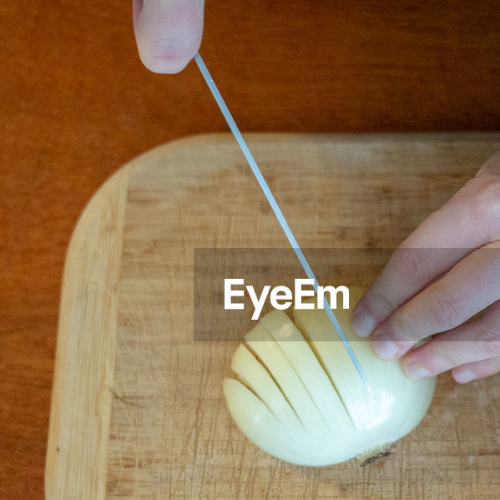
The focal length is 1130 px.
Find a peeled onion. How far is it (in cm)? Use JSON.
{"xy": [320, 391], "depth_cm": 49.7}
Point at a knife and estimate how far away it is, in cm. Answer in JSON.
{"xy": [275, 209], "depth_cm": 50.2}
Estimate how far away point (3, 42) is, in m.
0.569
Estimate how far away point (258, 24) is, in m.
0.569
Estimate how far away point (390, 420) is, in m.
0.502
